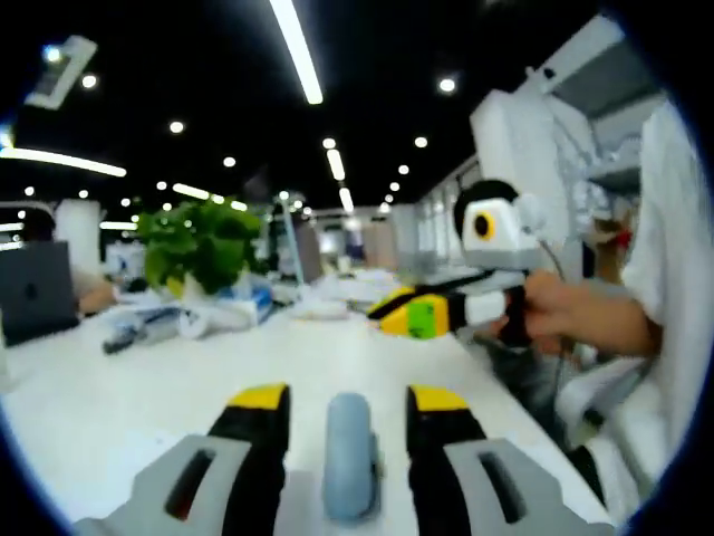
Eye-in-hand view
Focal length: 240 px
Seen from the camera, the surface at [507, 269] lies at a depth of 18.5 cm.
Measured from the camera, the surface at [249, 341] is 33.9 cm away.
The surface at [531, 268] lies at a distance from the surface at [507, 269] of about 2.7 cm.
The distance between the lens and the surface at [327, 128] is 317.2 cm.
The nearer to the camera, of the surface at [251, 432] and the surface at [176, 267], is the surface at [251, 432].
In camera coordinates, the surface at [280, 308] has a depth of 53.8 cm.
